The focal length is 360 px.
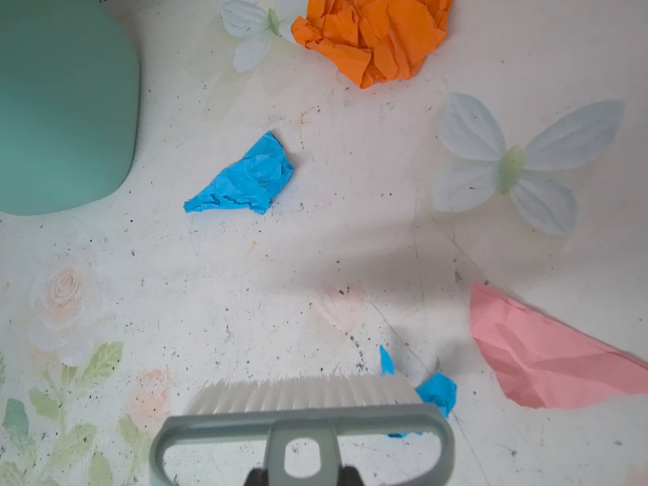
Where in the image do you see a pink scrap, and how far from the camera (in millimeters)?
(548, 358), 212 millimeters

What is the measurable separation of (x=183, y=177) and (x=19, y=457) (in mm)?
288

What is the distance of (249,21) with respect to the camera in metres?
0.357

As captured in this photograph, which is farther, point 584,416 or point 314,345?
point 314,345

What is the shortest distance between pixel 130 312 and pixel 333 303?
0.615ft

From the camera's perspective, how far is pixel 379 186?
0.897ft

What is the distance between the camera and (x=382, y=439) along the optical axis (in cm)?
22.5

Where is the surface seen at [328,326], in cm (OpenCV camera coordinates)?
(0.2, 5.7, 25.6)

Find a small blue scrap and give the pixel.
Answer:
[438, 389]

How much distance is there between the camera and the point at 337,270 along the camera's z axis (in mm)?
265

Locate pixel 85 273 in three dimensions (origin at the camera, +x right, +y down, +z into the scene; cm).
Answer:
(-23.3, 2.8, 34.1)

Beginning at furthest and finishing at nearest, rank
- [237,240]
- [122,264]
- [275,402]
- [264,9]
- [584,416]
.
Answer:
[264,9] > [122,264] > [237,240] > [584,416] > [275,402]

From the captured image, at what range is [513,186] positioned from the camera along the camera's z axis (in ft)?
0.807

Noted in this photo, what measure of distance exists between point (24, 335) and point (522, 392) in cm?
43.9

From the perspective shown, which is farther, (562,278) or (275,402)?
(562,278)

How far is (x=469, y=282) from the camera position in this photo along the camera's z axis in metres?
0.238

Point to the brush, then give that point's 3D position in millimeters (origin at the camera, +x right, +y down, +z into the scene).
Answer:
(303,426), at (-6, 53, 107)

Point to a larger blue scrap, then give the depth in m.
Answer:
(243, 178), 0.303 m

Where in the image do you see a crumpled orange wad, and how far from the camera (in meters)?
(379,27), 0.294 meters

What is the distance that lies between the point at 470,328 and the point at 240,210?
19.5cm

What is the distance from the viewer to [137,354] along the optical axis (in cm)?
29.8

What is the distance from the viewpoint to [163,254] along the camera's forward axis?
0.317 meters
